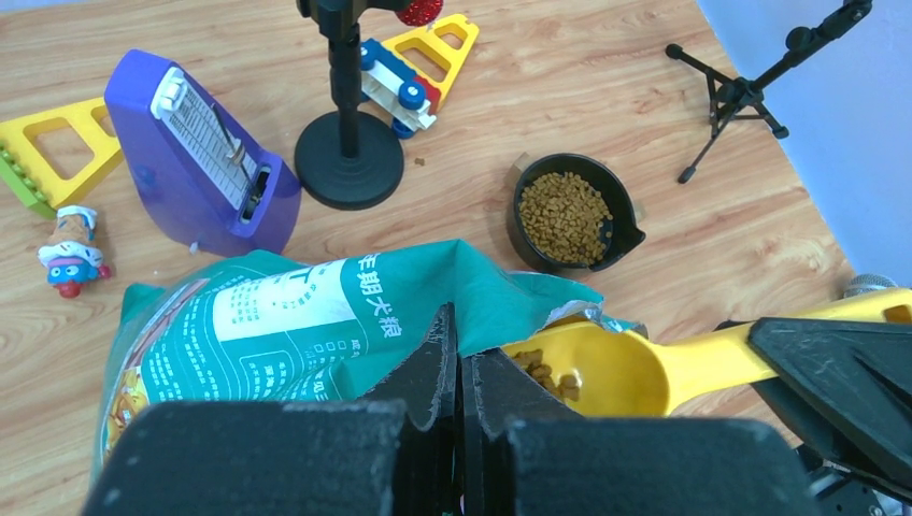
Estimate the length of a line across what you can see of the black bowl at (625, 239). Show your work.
Physical size ≈ 13.2 cm
Edges: (512, 243), (624, 187)
Apparent size = √((624 − 512)² + (243 − 187)²) = 125 px
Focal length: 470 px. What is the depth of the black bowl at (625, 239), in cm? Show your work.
Distance from the camera = focal length × physical size ÷ apparent size = 470 × 13.2 ÷ 125 = 49.6 cm
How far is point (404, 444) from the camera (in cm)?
3.5
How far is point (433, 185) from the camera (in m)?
0.496
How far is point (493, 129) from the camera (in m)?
0.530
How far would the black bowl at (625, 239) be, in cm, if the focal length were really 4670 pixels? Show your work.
Distance from the camera = focal length × physical size ÷ apparent size = 4670 × 13.2 ÷ 125 = 493.2 cm
